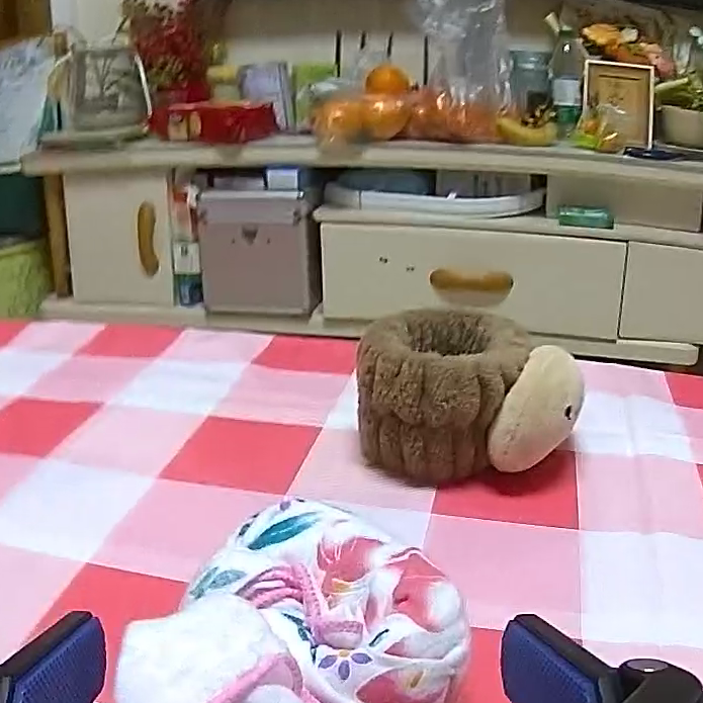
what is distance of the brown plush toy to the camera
9.8 inches
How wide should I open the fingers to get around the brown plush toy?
3.2 inches
